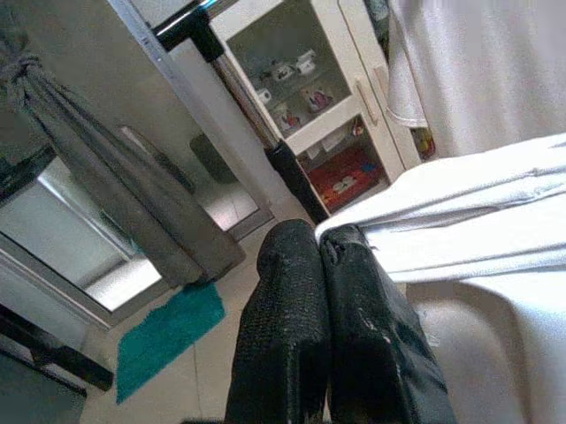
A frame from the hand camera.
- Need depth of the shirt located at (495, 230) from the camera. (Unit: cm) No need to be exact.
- 9 centimeters
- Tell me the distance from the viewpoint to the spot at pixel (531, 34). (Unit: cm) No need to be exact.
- 49 centimeters
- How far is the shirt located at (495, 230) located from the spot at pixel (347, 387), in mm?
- 61 millimeters
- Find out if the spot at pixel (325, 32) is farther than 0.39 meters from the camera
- yes
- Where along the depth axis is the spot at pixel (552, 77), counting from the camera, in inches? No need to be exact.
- 20 inches
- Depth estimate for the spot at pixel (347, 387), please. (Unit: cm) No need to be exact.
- 6 centimeters
